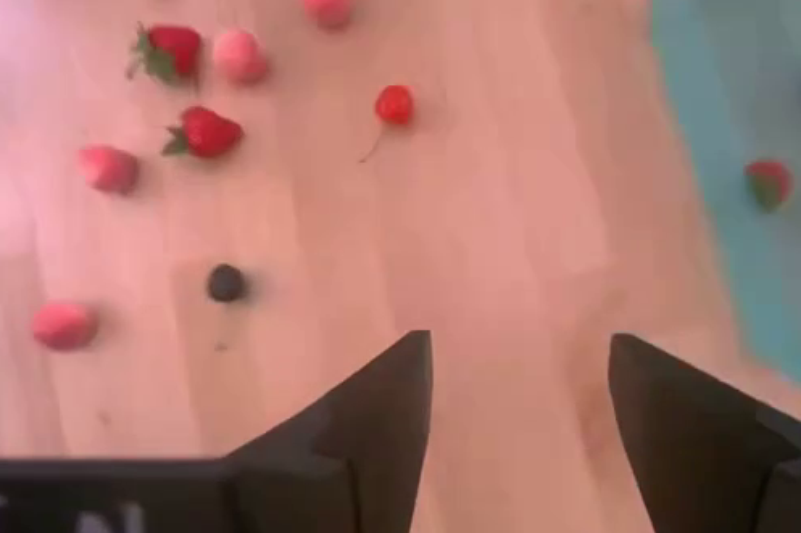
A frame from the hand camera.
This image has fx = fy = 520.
### Pushing the small strawberry at (767, 173) from its right side in the image, would it travel toward the edge or the middle of the photo?
A) the edge B) the middle
B

### Suppose the image is cut down the middle and the two halves trade places. Would the small strawberry at (767, 173) then sit in the right-hand half?
A) no B) yes
A

### For someone being photographed and looking back at this camera, is the red strawberry at (208, 132) on their left or right?
A) left B) right
B

